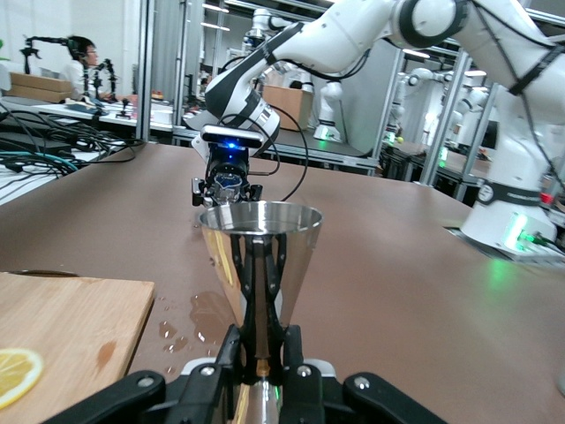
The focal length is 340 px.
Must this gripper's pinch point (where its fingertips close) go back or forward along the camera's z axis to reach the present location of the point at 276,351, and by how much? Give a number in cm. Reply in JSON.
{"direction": "back", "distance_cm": 3.1}

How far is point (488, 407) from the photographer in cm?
32.7

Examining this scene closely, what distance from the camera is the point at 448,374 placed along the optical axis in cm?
36.2

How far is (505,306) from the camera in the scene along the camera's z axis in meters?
0.535

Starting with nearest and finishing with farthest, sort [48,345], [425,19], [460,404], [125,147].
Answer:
[48,345]
[460,404]
[425,19]
[125,147]

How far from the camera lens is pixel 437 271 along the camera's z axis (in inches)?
24.36

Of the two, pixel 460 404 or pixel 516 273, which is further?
pixel 516 273

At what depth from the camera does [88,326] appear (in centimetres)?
31.2

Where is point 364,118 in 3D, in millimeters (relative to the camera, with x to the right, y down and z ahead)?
(542, -671, 2362)

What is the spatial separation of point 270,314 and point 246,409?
0.140 feet

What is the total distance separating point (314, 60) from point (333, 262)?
0.385 meters

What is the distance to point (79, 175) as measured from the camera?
79.3cm

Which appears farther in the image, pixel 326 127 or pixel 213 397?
pixel 326 127

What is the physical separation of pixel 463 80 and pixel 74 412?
1.577 metres

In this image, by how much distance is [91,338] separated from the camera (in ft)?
0.980

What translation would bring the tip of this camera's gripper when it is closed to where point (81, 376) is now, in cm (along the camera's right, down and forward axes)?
(-14.7, 6.1, 9.6)

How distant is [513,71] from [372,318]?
57.2cm

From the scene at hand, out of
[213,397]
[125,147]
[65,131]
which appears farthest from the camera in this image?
[125,147]

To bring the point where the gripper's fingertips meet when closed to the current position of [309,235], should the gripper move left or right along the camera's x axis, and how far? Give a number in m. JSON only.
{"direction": "right", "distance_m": 0.018}

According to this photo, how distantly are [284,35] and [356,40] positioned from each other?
0.135 meters

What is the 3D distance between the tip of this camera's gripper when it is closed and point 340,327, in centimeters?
26.7

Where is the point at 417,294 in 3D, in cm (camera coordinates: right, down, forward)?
(20.0, 12.0, 52.0)

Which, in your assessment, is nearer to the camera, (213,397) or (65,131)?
(213,397)

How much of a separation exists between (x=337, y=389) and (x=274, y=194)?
2.691ft

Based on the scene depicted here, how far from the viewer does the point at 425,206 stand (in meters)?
1.113

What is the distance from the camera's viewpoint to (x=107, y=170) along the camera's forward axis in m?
0.873

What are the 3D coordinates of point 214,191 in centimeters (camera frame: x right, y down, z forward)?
(-12.0, -4.1, 57.9)
